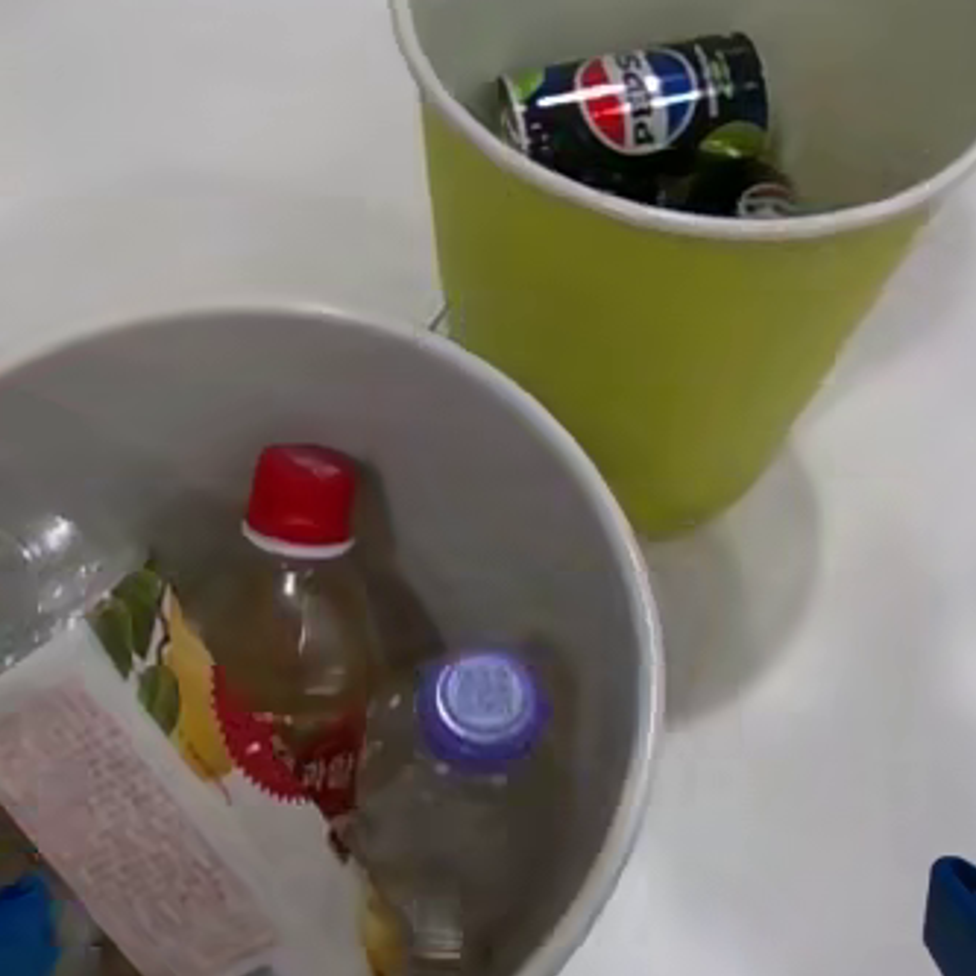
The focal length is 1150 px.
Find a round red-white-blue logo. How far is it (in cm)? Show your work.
Pixel: (637, 98)
Edges: (582, 111), (699, 95)
Span in the image = sqrt((699 - 582)^2 + (111 - 95)^2) = 118 px
True span ≈ 4.4 cm
Depth = focal length * true span / span in the image = 1150 * 4.4 / 118 = 42.9 cm
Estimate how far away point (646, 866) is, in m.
0.47
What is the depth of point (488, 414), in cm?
29.6
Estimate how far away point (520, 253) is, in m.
0.36
